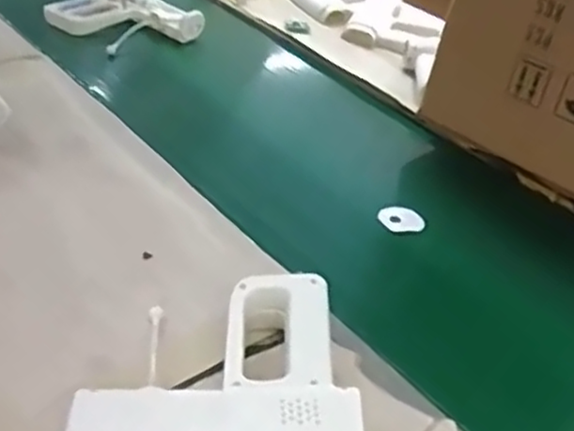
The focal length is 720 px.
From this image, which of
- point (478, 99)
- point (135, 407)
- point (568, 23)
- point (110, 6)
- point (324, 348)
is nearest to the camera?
point (135, 407)

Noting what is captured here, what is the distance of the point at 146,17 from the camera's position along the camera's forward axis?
124.7 centimetres

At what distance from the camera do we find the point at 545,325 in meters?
0.85

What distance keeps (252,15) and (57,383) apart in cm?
97.5

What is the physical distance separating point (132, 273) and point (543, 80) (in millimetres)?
520

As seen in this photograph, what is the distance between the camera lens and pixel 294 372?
564 mm

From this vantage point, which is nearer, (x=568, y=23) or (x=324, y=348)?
(x=324, y=348)

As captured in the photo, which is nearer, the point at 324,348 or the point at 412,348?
the point at 324,348

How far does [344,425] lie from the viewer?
0.51 m

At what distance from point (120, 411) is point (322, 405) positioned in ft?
0.47

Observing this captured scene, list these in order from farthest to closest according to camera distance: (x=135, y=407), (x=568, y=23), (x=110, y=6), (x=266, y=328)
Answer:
(x=110, y=6) > (x=568, y=23) > (x=266, y=328) > (x=135, y=407)

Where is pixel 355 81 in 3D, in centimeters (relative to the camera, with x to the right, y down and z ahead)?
(11.5, -22.6, 121.1)

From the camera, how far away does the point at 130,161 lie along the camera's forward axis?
33.47 inches

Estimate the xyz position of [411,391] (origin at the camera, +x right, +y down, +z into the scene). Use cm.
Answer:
(10.5, 14.9, 62.1)

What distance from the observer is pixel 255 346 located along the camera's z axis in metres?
0.64

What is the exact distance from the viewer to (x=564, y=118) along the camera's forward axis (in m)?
0.84

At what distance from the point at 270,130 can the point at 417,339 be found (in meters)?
0.66

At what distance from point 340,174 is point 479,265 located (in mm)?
538

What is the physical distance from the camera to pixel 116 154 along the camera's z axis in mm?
855

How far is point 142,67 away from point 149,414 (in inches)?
34.22

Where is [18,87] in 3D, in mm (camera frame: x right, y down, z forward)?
(-365, -173, 950)

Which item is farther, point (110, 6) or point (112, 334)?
point (110, 6)

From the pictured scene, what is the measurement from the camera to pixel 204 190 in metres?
1.33
